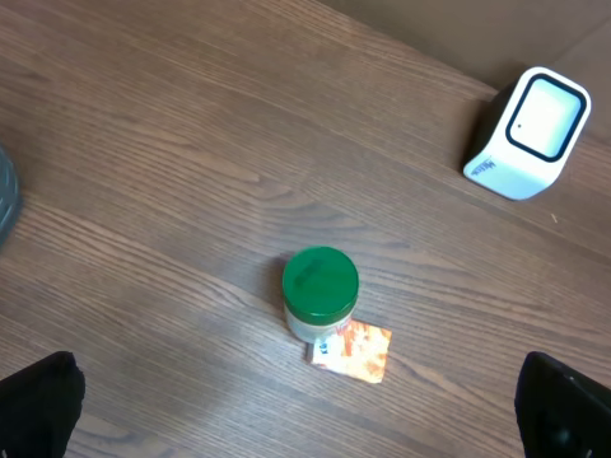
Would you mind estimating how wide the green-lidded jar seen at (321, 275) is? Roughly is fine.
61 millimetres

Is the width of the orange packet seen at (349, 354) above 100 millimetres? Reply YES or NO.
NO

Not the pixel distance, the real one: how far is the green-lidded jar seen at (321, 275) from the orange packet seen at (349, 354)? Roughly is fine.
101 millimetres

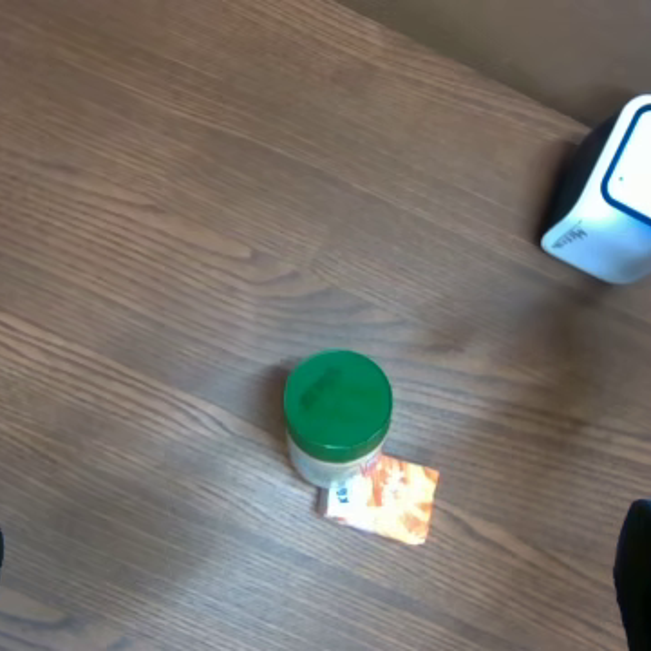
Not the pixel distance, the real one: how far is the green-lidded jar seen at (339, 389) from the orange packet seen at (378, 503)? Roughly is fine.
102 millimetres

